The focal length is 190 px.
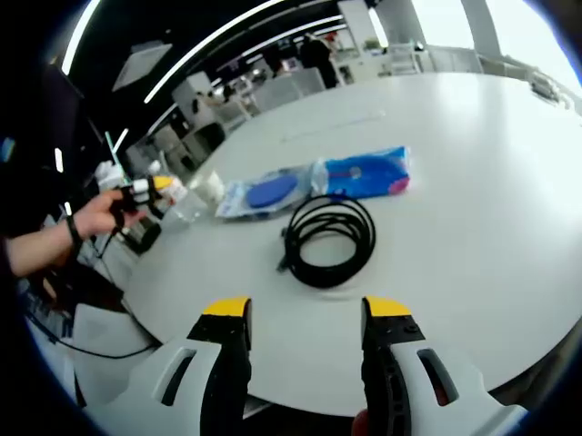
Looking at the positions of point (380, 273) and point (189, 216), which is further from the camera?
point (189, 216)

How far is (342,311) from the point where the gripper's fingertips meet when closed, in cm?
6.6

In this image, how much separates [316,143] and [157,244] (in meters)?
0.522

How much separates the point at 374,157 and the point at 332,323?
0.235 metres

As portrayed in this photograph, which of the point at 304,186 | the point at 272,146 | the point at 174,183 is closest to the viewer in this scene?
the point at 304,186

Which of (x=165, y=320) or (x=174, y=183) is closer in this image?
(x=165, y=320)

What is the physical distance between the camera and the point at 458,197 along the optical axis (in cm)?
19.0

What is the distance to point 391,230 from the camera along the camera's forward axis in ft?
0.686

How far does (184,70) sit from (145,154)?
6.983 feet

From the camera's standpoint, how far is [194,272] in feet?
0.976

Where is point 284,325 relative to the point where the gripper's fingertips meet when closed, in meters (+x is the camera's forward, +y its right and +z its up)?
(0.053, -0.028, -0.064)

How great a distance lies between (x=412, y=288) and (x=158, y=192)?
0.469 meters

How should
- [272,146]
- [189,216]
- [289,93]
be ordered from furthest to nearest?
[289,93] > [272,146] > [189,216]

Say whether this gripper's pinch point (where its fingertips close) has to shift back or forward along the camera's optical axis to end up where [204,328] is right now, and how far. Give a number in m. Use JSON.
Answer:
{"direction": "back", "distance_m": 0.058}

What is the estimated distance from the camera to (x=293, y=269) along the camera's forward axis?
0.212 metres

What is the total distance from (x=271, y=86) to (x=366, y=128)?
908 millimetres

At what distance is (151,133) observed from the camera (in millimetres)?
3355

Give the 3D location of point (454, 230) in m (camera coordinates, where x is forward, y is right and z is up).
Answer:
(0.168, 0.176, -0.019)

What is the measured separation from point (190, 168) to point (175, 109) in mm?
1453

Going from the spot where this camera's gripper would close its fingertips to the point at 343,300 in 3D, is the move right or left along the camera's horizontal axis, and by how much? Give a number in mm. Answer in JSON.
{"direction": "right", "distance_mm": 33}

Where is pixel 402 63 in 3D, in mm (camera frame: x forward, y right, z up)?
(2019, 1614, 2367)

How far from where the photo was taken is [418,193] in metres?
0.225

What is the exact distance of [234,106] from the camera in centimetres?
248.6

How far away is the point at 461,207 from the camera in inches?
7.09

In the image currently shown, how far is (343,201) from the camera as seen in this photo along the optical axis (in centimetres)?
27.1

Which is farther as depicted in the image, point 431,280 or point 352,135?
point 352,135

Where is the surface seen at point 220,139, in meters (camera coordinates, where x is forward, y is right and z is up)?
(3.029, -1.393, 1.303)
